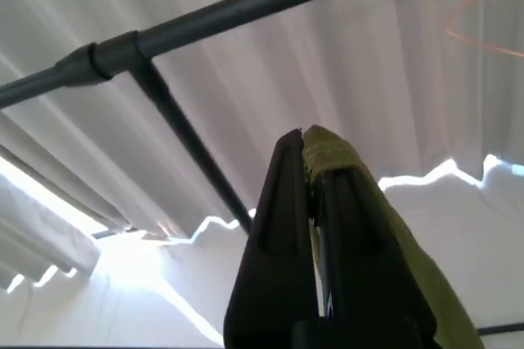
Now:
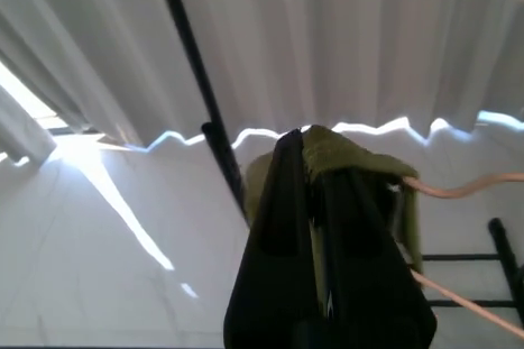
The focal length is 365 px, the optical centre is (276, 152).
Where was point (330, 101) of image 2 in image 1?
[368, 156]
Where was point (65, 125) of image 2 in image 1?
[107, 229]
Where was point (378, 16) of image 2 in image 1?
[402, 71]
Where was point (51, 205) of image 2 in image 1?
[105, 315]
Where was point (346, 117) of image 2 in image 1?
[388, 170]
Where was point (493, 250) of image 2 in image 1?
out of view
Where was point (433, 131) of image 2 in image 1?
[487, 171]
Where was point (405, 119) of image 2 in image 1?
[452, 161]
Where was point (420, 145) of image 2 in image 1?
[474, 188]
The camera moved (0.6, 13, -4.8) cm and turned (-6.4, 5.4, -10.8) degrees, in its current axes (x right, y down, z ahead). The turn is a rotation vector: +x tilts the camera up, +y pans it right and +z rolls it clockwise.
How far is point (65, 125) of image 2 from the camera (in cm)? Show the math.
Match in image 1: (107, 229)
Lens distortion: small
Corrected for the turn = (107, 229) rotated by (6.4, -5.4, 10.8) degrees = (58, 153)
Disparity in y = 153 − 125 = 28 px
Pixels from centre = 153 − 152 = 1 px
Depth = (focal length × move down − pixels from centre × move ahead) ÷ disparity = (365 × 13 − 1 × (-4.8)) ÷ 28 = (4745 − (-4.8)) ÷ 28 = 4749.8 ÷ 28 = 169.6 cm
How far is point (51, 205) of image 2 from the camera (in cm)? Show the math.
Match in image 1: (105, 315)
Lens distortion: small
Corrected for the turn = (105, 315) rotated by (6.4, -5.4, 10.8) degrees = (44, 238)
Disparity in y = 238 − 205 = 33 px
Pixels from centre = 238 − 152 = 86 px
Depth = (focal length × move down − pixels from centre × move ahead) ÷ disparity = (365 × 13 − 86 × (-4.8)) ÷ 33 = (4745 − (-412.8)) ÷ 33 = 5157.8 ÷ 33 = 156.3 cm
